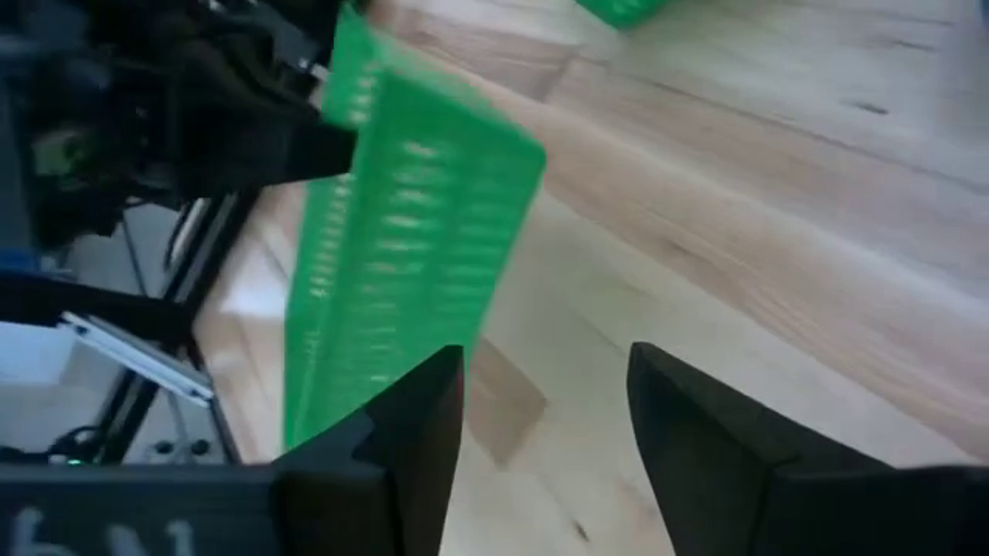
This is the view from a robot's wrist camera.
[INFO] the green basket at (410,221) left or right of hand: left
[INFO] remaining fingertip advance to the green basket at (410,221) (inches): 1.6
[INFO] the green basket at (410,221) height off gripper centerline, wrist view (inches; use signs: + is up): +0.9
